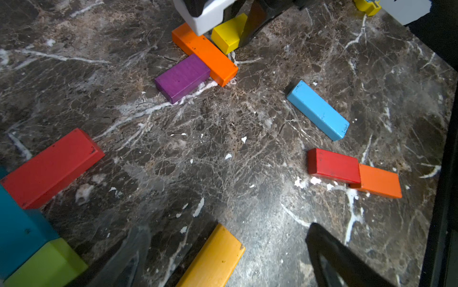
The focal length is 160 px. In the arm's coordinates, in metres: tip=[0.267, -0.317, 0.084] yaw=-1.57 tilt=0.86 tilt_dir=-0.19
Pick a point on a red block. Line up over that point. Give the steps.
Red block: at (333, 165)
Where the gripper would land: (210, 220)
Gap right in the picture ~ 0.144 m
Gap up in the picture ~ 0.053 m
Picture right, in the arm's axes = (cos(yaw), sin(yaw)) = (cos(-1.57), sin(-1.57)) = (0.001, -1.000)
Picture up, in the arm's axes = (-sin(yaw), cos(yaw)) = (1.000, 0.001)
Move = gap right * picture right + gap up * picture up = 0.144 * (0.001, -1.000) + 0.053 * (1.000, 0.001) = (0.053, -0.144) m
Goal = tip + move = (0.267, -0.317) + (0.053, -0.144) = (0.320, -0.461) m
Distance to move = sqrt(0.053**2 + (-0.144)**2) = 0.153 m
Already lined up (within 0.02 m)? 0.153 >= 0.02, so no
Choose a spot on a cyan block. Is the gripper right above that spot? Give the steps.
Cyan block: at (319, 110)
Where the gripper would land: (210, 220)
Gap right in the picture ~ 0.138 m
Gap up in the picture ~ 0.121 m
Picture right, in the arm's axes = (cos(yaw), sin(yaw)) = (cos(-1.57), sin(-1.57)) = (0.001, -1.000)
Picture up, in the arm's axes = (-sin(yaw), cos(yaw)) = (1.000, 0.001)
Move = gap right * picture right + gap up * picture up = 0.138 * (0.001, -1.000) + 0.121 * (1.000, 0.001) = (0.121, -0.138) m
Goal = tip + move = (0.267, -0.317) + (0.121, -0.138) = (0.388, -0.455) m
Distance to move = sqrt(0.121**2 + (-0.138)**2) = 0.184 m
Lined up (within 0.02 m)? 0.184 >= 0.02, so no
